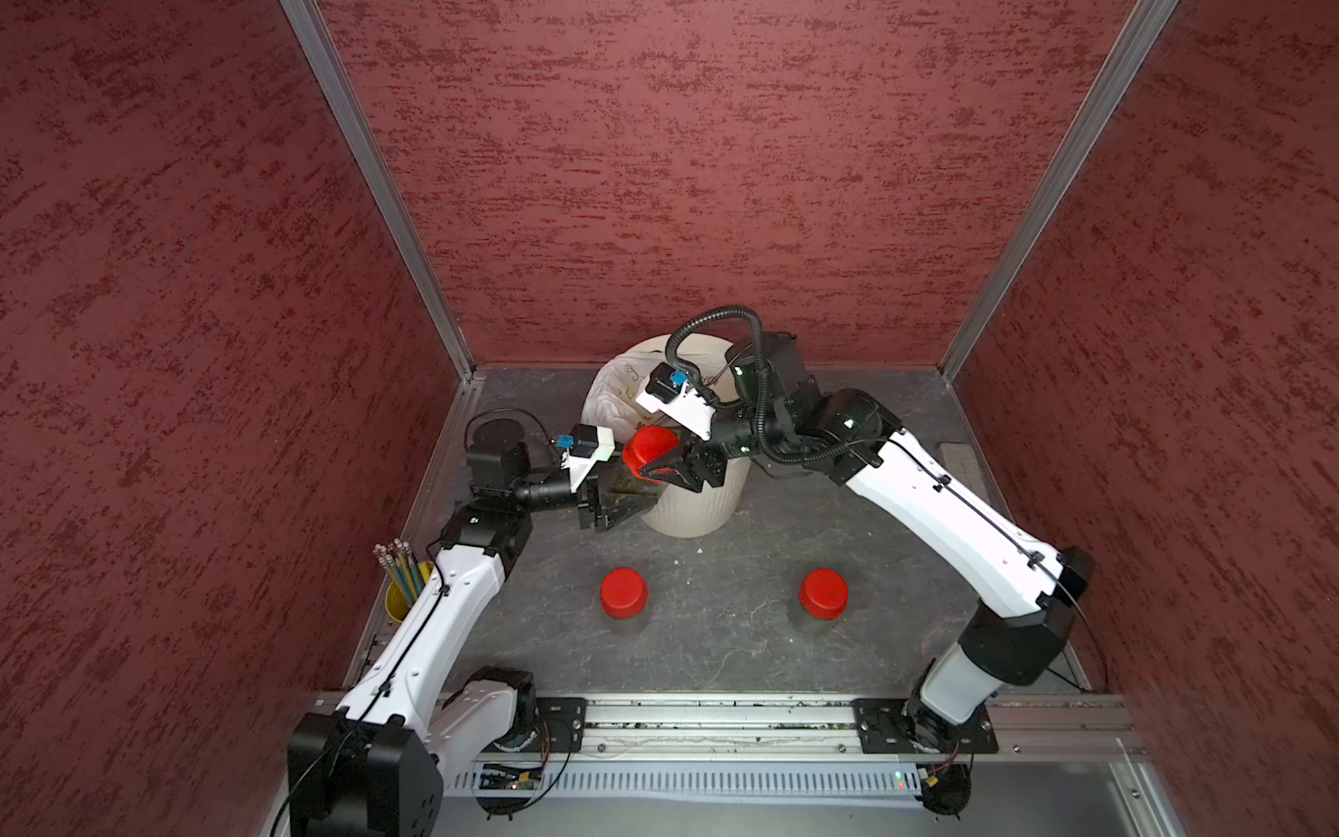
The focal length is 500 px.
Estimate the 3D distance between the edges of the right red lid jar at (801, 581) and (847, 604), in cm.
7.3
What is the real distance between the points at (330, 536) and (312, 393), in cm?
22.6
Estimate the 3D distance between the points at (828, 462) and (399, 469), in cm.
89.7
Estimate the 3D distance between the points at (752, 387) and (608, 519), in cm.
28.0
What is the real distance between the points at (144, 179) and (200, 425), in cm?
26.2
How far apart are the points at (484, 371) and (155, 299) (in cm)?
72.4
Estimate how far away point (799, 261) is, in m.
1.028
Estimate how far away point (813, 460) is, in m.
0.461
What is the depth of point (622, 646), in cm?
83.1
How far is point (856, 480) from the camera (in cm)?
47.3
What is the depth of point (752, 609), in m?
0.874
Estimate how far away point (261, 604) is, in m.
0.670
